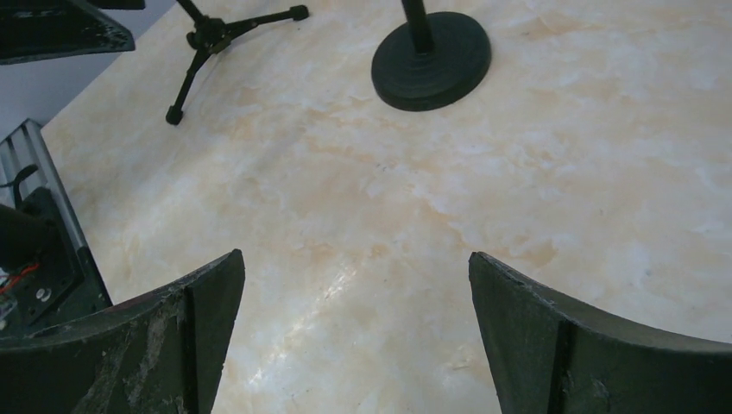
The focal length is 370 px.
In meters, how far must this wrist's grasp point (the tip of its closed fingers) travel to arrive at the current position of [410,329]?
0.12

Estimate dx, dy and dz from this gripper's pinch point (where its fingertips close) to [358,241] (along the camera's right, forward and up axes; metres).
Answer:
(-0.002, 0.145, -0.004)

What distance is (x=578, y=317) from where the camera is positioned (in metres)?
0.08

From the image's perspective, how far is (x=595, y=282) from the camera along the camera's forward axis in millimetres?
224

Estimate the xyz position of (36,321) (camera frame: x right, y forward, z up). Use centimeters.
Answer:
(-33.4, 37.4, -11.3)

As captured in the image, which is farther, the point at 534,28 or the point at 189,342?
the point at 534,28

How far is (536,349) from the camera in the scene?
0.304 ft

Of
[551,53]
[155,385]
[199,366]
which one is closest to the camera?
[155,385]

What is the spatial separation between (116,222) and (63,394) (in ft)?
1.38

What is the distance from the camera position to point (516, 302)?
4.09 inches

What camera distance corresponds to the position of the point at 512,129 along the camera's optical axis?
0.949 feet

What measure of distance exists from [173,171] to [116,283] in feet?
0.43

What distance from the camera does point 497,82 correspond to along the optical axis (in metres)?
0.31

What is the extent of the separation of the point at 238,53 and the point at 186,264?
28.1 centimetres

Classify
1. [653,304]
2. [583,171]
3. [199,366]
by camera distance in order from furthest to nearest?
[583,171]
[653,304]
[199,366]

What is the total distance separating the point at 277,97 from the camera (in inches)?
16.03

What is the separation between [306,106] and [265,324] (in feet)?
0.71

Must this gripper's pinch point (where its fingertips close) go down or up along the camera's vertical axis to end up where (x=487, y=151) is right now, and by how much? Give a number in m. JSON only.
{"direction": "up", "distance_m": 0.066}

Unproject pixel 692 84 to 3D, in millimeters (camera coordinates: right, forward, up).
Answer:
(226, 256, 87)

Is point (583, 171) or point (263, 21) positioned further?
point (263, 21)

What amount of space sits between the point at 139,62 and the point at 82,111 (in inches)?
4.44

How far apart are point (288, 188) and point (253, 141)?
8.4 centimetres

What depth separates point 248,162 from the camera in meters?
0.38

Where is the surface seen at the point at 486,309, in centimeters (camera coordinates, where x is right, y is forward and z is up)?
(4.1, 12.8, -3.4)

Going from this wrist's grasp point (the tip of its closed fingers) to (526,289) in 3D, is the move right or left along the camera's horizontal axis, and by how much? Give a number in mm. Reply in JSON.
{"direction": "right", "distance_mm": 48}

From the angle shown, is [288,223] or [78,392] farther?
[288,223]

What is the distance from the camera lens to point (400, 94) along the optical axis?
0.33m
